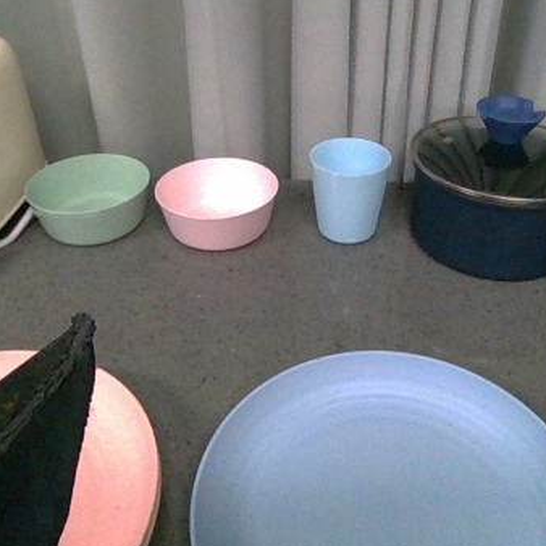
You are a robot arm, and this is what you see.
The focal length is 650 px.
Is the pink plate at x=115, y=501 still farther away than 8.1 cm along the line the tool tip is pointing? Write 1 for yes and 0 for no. 1
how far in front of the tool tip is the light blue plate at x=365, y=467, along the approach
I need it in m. 0.185 m.
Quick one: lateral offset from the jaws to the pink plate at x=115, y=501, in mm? Left 116 mm.
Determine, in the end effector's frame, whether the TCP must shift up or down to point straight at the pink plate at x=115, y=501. Down.
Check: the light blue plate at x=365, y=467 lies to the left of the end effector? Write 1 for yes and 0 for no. 0
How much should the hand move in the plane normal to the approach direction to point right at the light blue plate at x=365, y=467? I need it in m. Right 0.029 m / down 0.270 m.
